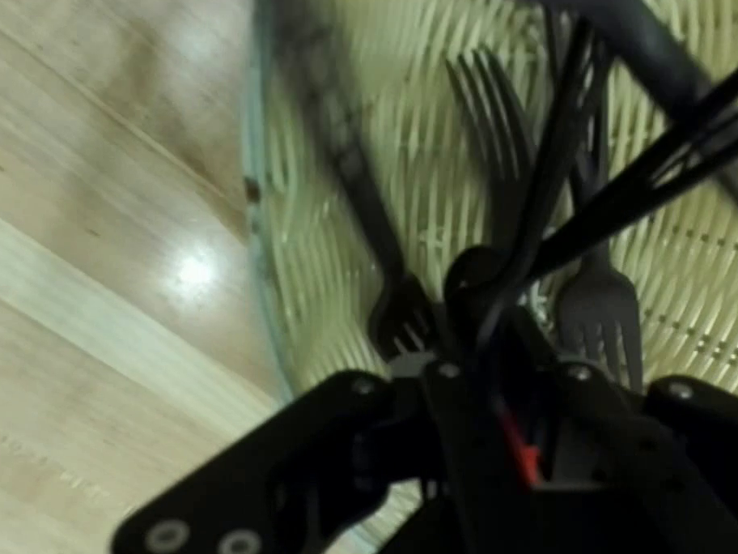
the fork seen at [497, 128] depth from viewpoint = 185 mm.
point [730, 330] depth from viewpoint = 204 mm.
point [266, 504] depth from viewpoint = 88 mm.
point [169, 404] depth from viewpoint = 227 mm.
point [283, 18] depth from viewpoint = 170 mm.
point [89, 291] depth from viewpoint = 206 mm.
